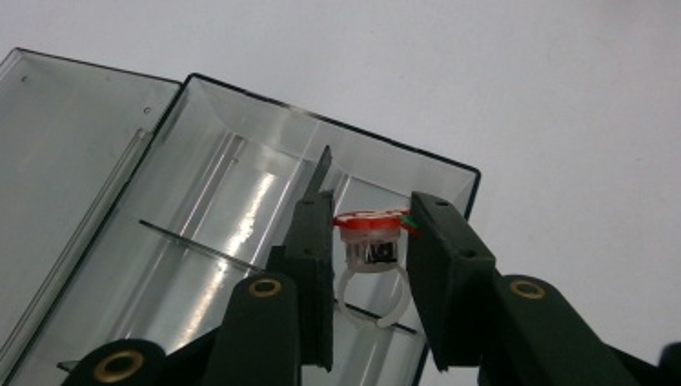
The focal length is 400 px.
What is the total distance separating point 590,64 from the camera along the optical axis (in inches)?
8.58

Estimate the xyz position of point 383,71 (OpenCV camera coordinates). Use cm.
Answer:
(2.3, -6.6, 21.6)

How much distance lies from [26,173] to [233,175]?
4.07 inches

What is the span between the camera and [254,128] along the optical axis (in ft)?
0.603

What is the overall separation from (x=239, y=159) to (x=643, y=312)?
198 mm

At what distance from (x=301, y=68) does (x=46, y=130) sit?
13.5 centimetres

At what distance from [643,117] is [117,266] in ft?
0.884

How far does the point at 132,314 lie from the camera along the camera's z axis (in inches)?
6.71

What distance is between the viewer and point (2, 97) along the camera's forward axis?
207 millimetres

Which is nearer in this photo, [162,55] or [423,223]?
[423,223]

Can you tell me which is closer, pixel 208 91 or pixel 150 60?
pixel 208 91

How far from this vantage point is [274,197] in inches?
7.47

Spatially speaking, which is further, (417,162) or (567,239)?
(567,239)

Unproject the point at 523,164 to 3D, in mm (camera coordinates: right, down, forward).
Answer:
(91, -14, 198)

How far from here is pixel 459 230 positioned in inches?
3.26

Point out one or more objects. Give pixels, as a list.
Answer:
- clear plastic box (224,219)
- small ring (372,255)

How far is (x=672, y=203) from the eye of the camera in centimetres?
19.1

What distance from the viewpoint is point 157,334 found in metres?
0.168
